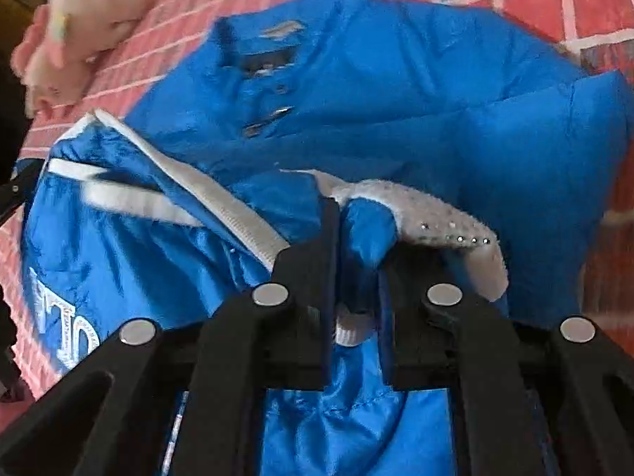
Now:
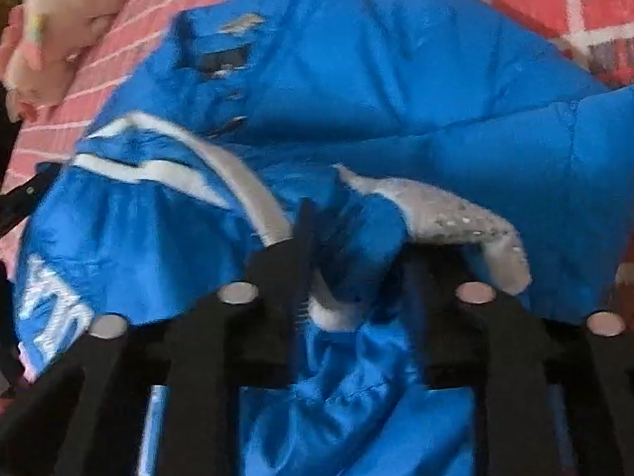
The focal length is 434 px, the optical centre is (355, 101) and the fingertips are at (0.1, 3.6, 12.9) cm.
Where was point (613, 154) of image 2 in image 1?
[600, 115]
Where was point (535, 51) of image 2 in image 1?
[538, 51]
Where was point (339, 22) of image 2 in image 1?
[379, 28]
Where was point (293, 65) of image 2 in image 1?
[338, 63]
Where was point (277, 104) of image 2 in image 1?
[324, 95]
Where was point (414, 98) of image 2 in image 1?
[445, 85]
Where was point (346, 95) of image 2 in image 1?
[387, 85]
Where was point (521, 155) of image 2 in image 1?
[531, 124]
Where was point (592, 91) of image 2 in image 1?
[584, 76]
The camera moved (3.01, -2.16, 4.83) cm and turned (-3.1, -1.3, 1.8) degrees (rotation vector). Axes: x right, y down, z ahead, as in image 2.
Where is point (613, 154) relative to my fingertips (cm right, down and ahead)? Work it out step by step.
Same point in image 1: (600, 115)
Lens distortion: too large to triangulate
Estimated depth: about 11.1 cm
Right of the camera: about 7.6 cm
Down from the camera: about 1.6 cm
Offset = (right, down, depth) - fingertips = (7.6, 1.6, 11.1) - (0.1, 3.6, 12.9) = (7.5, -2.0, -1.8) cm
Between the fingers? no
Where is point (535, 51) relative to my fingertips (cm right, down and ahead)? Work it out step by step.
Same point in image 1: (538, 51)
Lens distortion: large, but it mostly cancels out here
With the camera's turn undone = (538, 51) rotated by (3.1, 1.3, -1.8) degrees = (549, 20)
Disparity in y = 20 - 51 = -31 px
Pixels from centre = 20 - 101 = -81 px
Depth = (focal length * move down - pixels from centre * move ahead) / disparity = (434 * (-2.16) - (-81) * 4.83) / (-31) = (-937.44 - (-391.23)) / (-31) = -546.21 / (-31) = 17.6 cm
Right of the camera: about 7.8 cm
Down from the camera: about -2.2 cm
Offset = (right, down, depth) - fingertips = (7.8, -2.2, 17.6) - (0.1, 3.6, 12.9) = (7.7, -5.8, 4.7) cm
Between the fingers? no
